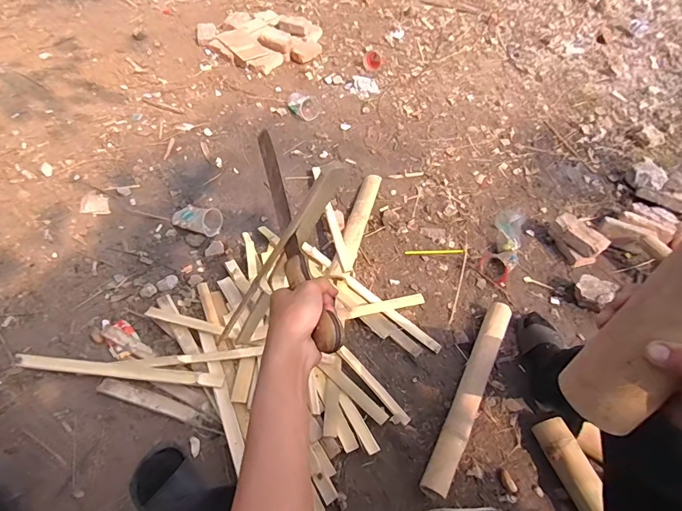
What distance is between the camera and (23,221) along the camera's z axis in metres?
1.307

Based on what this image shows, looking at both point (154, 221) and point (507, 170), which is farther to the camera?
point (507, 170)

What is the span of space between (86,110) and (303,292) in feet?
5.721

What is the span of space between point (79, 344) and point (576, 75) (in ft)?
8.230

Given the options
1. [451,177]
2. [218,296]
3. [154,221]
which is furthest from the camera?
[451,177]

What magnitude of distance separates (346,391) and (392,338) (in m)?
0.208

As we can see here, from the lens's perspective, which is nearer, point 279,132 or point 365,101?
point 279,132

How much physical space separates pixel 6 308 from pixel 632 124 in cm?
257.1

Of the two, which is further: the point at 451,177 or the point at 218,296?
the point at 451,177

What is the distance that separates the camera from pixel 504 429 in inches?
38.36

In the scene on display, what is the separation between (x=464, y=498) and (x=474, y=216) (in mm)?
911

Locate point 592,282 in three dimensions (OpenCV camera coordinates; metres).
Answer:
(0.772, 0.084, 1.209)

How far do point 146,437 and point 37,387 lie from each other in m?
0.310

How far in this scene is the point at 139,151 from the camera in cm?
154.0

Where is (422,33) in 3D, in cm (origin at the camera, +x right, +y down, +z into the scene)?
(47.9, -129.4, 236.4)

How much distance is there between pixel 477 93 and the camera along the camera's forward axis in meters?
1.990

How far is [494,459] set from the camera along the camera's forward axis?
933 millimetres

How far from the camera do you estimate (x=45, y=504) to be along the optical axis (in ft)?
2.709

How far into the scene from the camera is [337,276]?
1.176 metres

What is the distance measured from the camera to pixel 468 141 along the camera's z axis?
172.9cm

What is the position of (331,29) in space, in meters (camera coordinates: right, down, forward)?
(-0.054, -1.286, 2.318)

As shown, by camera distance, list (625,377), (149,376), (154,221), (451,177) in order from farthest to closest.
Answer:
1. (451,177)
2. (154,221)
3. (149,376)
4. (625,377)

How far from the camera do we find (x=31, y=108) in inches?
66.23
